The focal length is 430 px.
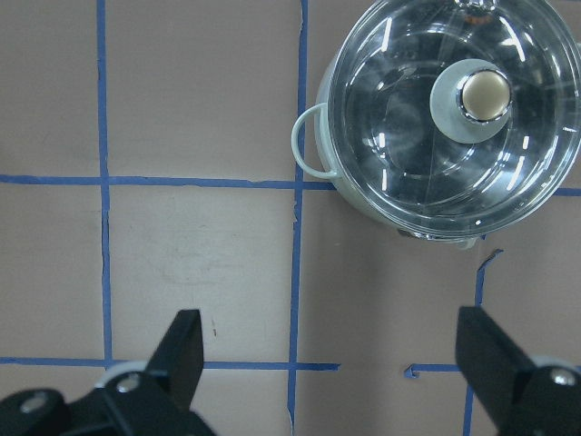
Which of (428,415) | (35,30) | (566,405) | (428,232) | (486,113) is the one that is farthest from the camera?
(428,415)

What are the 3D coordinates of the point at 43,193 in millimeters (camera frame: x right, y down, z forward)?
(-310, -29, 516)

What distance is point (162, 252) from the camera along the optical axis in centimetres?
52.9

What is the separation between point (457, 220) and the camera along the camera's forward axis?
0.410 metres

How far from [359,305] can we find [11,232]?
442 millimetres

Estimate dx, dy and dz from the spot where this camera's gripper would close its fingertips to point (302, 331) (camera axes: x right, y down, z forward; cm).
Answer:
(-0.5, 11.0, 38.7)

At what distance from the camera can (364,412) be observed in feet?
1.842

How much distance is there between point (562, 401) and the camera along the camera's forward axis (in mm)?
88

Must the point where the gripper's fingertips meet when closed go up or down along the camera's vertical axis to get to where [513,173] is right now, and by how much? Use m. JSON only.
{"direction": "up", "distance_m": 0.082}

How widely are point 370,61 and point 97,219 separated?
14.59 inches

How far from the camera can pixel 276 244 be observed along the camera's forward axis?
0.532m

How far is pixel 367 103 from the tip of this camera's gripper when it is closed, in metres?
0.354

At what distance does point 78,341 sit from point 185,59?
0.377m

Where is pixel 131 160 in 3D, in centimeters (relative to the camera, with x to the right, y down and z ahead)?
(-20.2, -6.8, 51.5)

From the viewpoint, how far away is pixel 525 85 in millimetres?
421

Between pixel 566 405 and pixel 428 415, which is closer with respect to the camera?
pixel 566 405

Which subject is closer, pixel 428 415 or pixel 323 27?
pixel 323 27

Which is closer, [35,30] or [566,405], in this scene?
[566,405]

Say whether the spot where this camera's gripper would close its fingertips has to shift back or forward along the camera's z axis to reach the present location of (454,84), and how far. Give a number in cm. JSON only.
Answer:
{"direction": "forward", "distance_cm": 18.3}

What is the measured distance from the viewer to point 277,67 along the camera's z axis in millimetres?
507

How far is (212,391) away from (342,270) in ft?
0.763

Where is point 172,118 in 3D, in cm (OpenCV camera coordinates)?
(-15.1, -11.8, 51.0)

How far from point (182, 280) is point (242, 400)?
0.582 ft

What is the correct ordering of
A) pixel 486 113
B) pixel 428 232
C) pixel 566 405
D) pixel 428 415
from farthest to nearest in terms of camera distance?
pixel 428 415
pixel 428 232
pixel 486 113
pixel 566 405

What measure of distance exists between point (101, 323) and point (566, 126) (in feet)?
1.849

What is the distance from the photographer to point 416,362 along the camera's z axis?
55.6 cm

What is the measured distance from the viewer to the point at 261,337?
54.6cm
